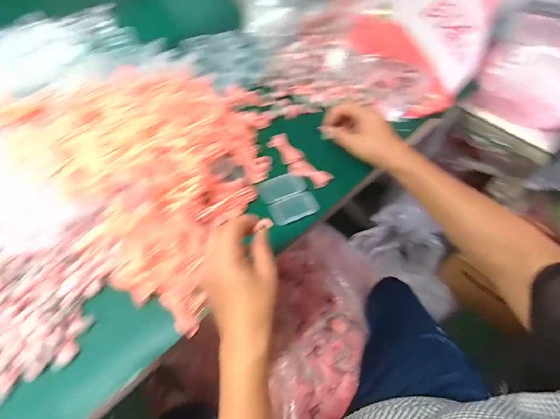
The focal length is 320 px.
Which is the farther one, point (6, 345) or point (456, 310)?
point (456, 310)

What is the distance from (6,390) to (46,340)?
2.14 inches

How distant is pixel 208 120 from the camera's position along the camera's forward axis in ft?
1.55

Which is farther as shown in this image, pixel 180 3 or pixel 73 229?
pixel 180 3

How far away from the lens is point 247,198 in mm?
449

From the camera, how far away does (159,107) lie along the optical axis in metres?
0.44

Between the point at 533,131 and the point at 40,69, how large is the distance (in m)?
0.94

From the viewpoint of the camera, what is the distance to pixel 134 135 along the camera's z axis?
408mm

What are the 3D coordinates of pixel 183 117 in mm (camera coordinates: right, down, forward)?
(-135, -129, 449)

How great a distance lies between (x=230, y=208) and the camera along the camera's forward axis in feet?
1.42

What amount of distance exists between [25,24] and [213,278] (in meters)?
0.75

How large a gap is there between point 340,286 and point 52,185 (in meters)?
0.47

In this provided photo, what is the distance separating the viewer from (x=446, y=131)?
73.2cm

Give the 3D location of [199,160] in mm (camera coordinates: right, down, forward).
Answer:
(-107, -64, 421)

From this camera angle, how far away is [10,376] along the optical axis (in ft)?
1.07

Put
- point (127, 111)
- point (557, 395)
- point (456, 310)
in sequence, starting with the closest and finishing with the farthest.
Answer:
point (557, 395) → point (127, 111) → point (456, 310)

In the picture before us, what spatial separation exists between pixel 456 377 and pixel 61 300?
0.56 m

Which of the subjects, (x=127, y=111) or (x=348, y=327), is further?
(x=348, y=327)

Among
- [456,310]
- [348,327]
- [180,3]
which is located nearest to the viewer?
[348,327]

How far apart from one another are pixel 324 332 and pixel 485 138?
541 millimetres

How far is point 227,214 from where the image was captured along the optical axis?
1.414 feet

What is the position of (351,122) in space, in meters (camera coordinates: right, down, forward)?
(0.102, -0.124, 0.456)

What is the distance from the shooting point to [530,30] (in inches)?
24.66
